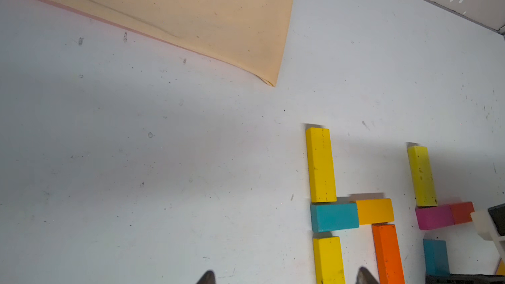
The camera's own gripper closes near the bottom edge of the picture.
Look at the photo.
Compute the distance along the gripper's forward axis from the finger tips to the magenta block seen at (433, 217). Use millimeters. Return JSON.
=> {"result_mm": 197}
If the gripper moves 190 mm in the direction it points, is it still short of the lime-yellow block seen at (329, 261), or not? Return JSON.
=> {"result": false}
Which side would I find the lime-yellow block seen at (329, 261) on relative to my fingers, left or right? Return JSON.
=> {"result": "right"}
